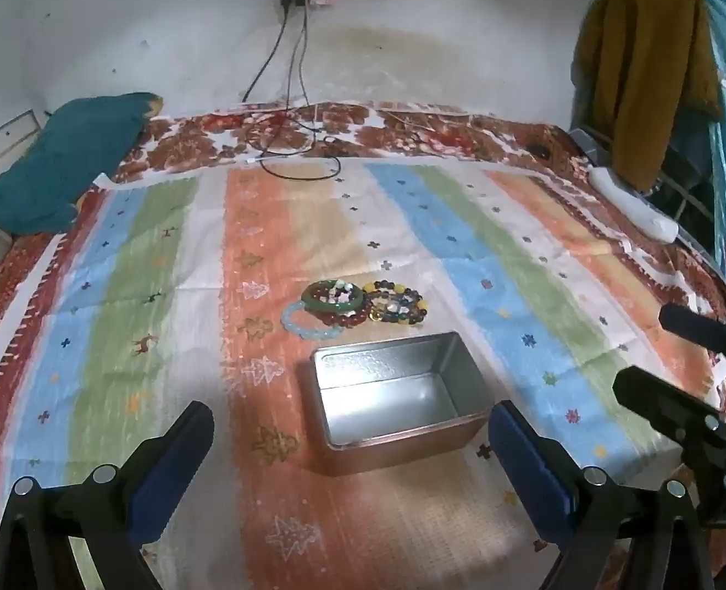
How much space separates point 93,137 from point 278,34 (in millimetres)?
606

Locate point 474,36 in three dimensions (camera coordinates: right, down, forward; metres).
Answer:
(0.395, -0.905, 0.876)

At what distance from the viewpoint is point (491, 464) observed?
0.273 meters

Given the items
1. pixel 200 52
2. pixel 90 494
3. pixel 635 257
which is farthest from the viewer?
pixel 200 52

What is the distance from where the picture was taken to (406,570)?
19.3 centimetres

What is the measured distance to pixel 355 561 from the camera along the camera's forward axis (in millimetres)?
198

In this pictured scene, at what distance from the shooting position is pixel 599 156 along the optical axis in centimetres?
101.1

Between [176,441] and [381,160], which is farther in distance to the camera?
[381,160]

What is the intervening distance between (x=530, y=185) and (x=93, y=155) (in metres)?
1.165

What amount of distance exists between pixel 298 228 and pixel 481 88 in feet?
3.247

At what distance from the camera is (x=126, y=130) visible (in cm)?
69.0

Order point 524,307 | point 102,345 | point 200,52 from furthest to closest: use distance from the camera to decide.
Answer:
point 200,52
point 524,307
point 102,345

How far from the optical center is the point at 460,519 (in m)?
0.229

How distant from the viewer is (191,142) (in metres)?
0.760

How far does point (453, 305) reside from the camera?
0.435 metres

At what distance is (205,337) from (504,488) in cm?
34.3

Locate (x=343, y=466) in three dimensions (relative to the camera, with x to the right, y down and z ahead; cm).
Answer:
(-1.5, 13.4, 24.2)

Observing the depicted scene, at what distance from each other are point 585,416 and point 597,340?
153 mm

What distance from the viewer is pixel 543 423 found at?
0.310m

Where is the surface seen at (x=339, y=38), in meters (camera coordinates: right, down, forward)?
(-0.064, -0.799, 0.827)

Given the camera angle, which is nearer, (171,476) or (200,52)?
(171,476)

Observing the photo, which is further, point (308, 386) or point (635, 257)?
point (635, 257)

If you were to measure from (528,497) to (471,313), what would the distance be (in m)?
0.372
